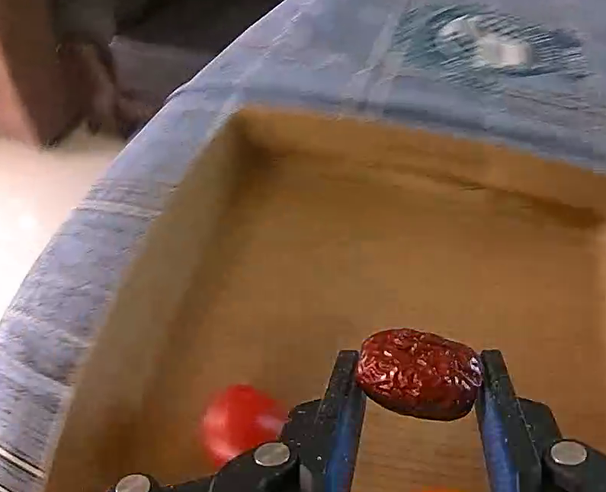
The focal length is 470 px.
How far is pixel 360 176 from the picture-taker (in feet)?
0.76

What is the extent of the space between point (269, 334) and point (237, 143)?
96 mm

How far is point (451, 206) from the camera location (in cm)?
22.1

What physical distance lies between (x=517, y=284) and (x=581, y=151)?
0.12m

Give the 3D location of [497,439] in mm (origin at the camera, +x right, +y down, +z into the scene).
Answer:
(36, 38, 80)

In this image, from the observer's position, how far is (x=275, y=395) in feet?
0.57

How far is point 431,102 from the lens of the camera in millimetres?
274

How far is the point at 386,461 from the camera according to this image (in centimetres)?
15.4

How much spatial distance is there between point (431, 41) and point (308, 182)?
0.566 feet

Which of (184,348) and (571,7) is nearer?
(184,348)

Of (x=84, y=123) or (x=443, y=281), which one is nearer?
(x=443, y=281)

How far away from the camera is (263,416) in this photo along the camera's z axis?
0.14 metres

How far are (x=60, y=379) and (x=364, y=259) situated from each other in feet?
0.48

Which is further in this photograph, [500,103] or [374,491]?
[500,103]

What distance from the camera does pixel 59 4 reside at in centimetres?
106.8

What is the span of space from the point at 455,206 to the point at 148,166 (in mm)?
165

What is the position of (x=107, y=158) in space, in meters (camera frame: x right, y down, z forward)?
(-0.611, -0.259, 1.339)

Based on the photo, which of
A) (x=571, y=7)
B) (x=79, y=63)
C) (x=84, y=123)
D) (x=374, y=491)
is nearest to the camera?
(x=374, y=491)

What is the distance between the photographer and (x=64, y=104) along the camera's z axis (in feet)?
4.35

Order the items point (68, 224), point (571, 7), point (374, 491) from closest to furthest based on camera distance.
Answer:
point (374, 491), point (68, 224), point (571, 7)

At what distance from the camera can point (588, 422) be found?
0.505ft

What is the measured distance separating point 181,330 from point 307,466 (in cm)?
12.5

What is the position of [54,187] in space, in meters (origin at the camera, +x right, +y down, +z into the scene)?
(-0.778, -0.169, 1.294)
